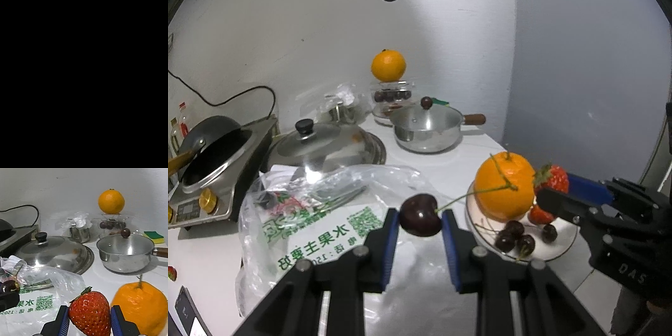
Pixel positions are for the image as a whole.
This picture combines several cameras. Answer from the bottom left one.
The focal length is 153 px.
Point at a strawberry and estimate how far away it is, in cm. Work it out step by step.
Pixel: (90, 315)
Edges: (79, 330), (108, 301)
Apparent span = sqrt((108 - 79)^2 + (330 - 301)^2) = 41 px
True span: about 3.1 cm
Depth = focal length * true span / apparent span = 153 * 3.1 / 41 = 11.6 cm
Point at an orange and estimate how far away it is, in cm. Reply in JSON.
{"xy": [141, 307], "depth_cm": 17.9}
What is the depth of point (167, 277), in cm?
37.0
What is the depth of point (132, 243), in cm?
42.8
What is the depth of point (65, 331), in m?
0.099
